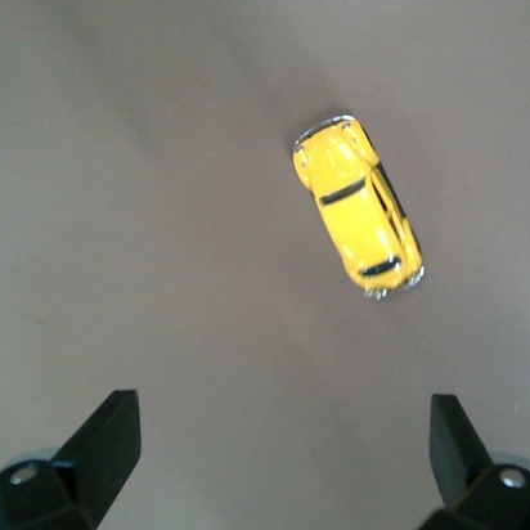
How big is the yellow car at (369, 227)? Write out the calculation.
True size ≈ 10.9 cm
Edge pixels: (318, 125), (399, 287)
Size in pixels = √((399 − 318)² + (287 − 125)²) = 181 px
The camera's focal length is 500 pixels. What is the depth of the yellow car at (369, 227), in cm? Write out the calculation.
Distance from the camera = focal length × true size ÷ size in pixels = 500 × 10.9 ÷ 181 = 30.1 cm
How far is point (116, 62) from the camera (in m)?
0.318
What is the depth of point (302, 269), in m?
0.331
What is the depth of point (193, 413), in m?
0.376
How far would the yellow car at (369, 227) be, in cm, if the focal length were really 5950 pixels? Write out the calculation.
Distance from the camera = focal length × true size ÷ size in pixels = 5950 × 10.9 ÷ 181 = 358.3 cm
